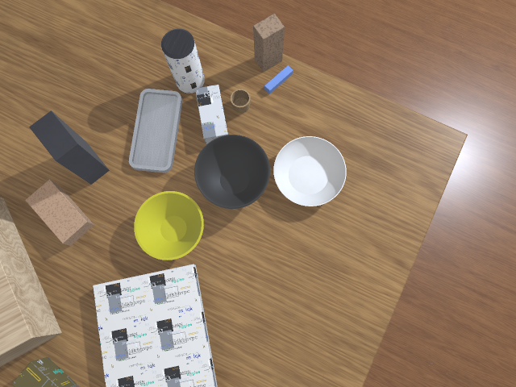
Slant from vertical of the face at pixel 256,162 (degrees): 39
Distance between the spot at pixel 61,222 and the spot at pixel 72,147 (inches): 6
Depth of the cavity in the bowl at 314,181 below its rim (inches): 1
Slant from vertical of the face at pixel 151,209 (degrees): 36
